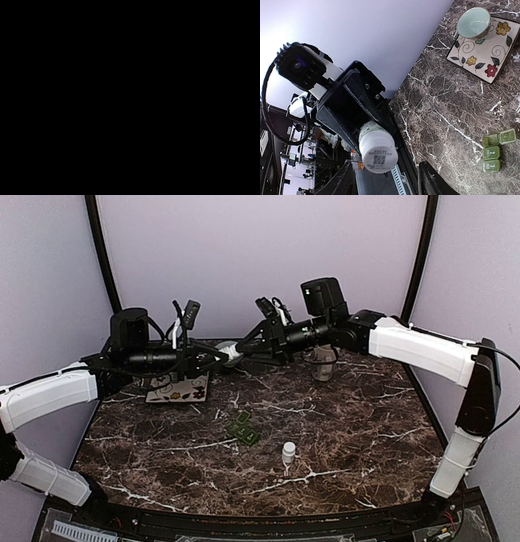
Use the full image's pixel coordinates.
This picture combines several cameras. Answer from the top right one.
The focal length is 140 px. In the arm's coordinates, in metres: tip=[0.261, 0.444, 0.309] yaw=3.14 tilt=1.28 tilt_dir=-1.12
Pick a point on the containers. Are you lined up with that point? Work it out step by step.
Containers: pixel (492, 154)
Where the gripper would land if lowered vertically: (386, 168)
Gap right in the picture ≈ 0.007 m
Gap up in the picture ≈ 0.013 m
Picture right, in the arm's axes = (cos(yaw), sin(yaw)) = (cos(3.14), sin(3.14)) = (-1.000, 0.002)
Picture up, in the arm's axes = (-sin(yaw), cos(yaw)) = (-0.002, -1.000)
Move = gap right * picture right + gap up * picture up = 0.007 * (-1.000, 0.002) + 0.013 * (-0.002, -1.000) = (-0.007, -0.013) m
New position = tip + move = (0.261, 0.444) + (-0.007, -0.013) = (0.254, 0.431) m
Distance to move = sqrt((-0.007)^2 + (-0.013)^2) = 0.015 m
Lined up (within 0.02 m)? 0.015 < 0.02, so yes
